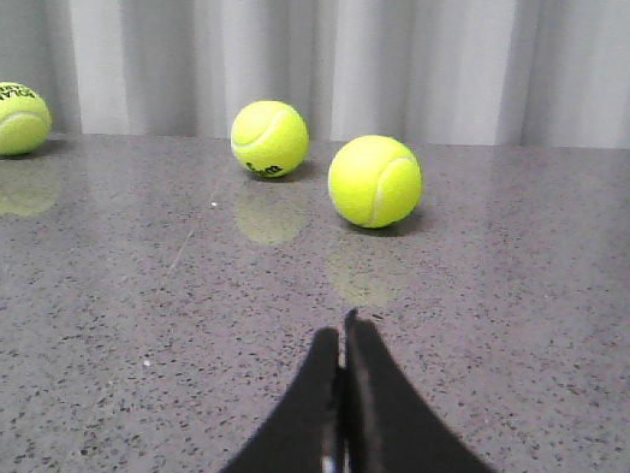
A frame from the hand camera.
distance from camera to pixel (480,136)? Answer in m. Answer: 0.643
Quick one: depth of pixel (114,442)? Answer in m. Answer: 0.232
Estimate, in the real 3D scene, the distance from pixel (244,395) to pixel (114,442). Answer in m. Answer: 0.053
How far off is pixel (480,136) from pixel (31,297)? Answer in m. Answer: 0.480
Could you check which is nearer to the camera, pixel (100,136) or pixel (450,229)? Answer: pixel (450,229)
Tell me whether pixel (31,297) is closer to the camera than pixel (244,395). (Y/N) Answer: N
